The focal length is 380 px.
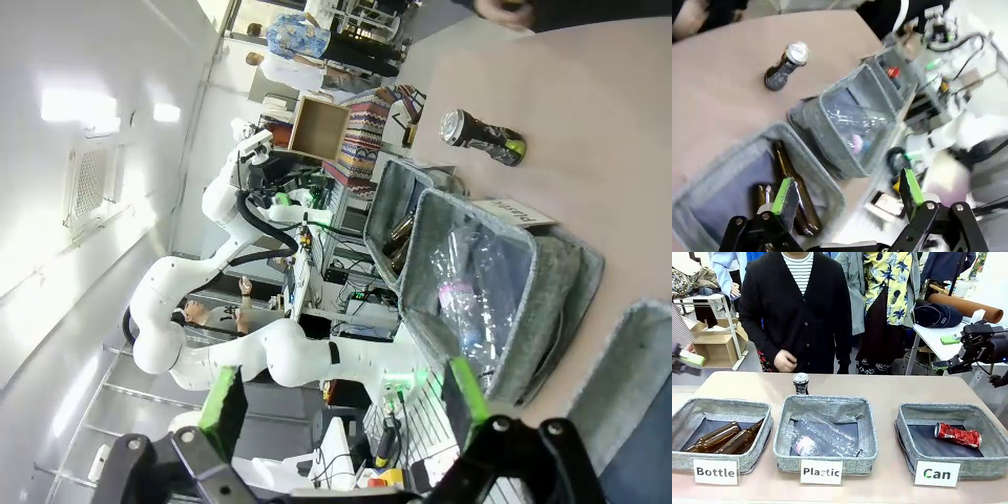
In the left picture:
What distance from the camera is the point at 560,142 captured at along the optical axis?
1.427 ft

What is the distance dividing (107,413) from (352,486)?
3226mm

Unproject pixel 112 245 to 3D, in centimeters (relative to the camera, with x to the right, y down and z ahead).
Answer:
(-216.7, -14.0, 325.4)

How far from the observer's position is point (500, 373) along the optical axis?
362 mm

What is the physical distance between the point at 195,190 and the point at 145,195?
1566 millimetres

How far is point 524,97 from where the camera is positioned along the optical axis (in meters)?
0.520

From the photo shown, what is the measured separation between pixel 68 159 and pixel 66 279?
3.113ft

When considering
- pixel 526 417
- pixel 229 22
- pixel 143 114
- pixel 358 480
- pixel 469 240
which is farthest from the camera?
pixel 229 22

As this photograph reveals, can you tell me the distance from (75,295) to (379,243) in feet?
9.432

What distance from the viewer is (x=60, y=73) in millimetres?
1719

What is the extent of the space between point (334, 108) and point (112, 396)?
11.121ft

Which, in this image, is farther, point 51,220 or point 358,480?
point 51,220

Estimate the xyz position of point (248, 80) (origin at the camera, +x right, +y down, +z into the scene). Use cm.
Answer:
(-128.3, -265.3, 507.5)

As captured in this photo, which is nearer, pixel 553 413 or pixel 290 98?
pixel 553 413

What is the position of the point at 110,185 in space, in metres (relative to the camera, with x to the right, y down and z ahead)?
(-1.983, -0.656, 2.896)

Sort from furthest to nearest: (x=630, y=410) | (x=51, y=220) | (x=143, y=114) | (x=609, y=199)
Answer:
1. (x=143, y=114)
2. (x=51, y=220)
3. (x=609, y=199)
4. (x=630, y=410)

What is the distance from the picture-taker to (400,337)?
104.5 cm

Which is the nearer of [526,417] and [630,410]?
[630,410]

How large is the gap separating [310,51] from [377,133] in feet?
6.899

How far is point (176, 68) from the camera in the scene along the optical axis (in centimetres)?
364.4

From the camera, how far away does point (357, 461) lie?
1060 mm

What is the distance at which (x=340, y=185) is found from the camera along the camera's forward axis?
7.379ft

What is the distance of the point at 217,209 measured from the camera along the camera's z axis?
0.823 metres
